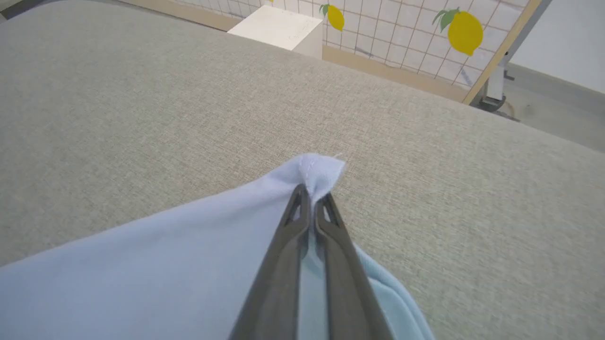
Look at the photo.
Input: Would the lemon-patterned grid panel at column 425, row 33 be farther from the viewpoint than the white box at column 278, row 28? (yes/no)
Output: no
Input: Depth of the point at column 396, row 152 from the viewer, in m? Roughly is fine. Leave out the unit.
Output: 0.17
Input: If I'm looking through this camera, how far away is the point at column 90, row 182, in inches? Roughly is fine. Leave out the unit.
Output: 6
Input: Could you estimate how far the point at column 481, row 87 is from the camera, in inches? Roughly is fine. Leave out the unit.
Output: 26
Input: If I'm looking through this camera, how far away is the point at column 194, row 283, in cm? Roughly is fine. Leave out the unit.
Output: 12
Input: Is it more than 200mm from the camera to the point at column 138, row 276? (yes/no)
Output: no
